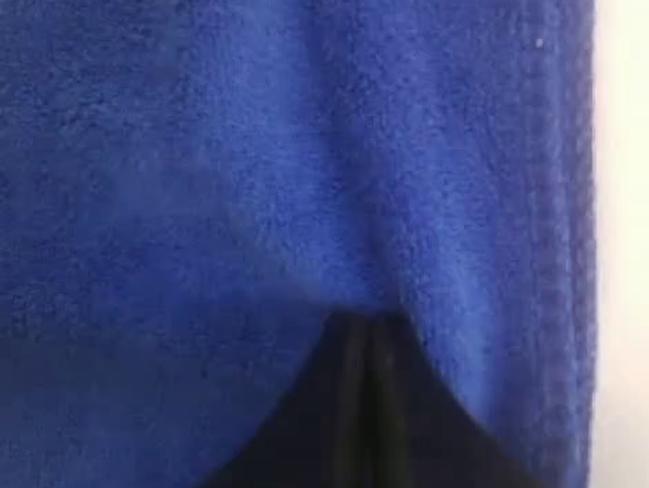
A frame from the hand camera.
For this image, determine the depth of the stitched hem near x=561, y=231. 4.3 inches.
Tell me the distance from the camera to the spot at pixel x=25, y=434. 4.8 inches.
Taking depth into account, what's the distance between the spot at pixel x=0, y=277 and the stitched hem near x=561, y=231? 3.7 inches.
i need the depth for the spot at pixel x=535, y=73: 4.2 inches.
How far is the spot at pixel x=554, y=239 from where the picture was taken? 4.3 inches.
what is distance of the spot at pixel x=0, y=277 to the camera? 4.7 inches.
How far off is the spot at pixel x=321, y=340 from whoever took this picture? 4.2 inches.
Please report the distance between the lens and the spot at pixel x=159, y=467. 4.8 inches.
